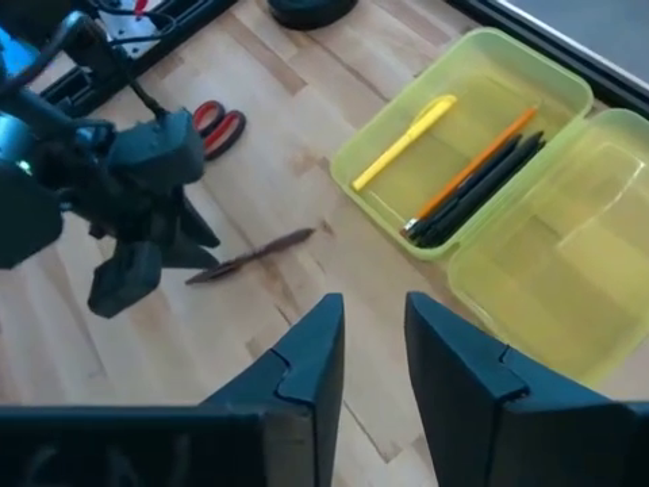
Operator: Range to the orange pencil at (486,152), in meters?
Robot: 0.409 m, roughly.
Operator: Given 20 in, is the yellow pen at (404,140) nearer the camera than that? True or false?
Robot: True.
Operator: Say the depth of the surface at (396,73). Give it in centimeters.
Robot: It's 48.3 cm away.
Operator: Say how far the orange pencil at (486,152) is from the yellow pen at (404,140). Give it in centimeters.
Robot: About 7.8 cm apart.
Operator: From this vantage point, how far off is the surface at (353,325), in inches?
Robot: Close to 15.3 in.
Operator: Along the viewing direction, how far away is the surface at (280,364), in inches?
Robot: Maybe 2.7 in.
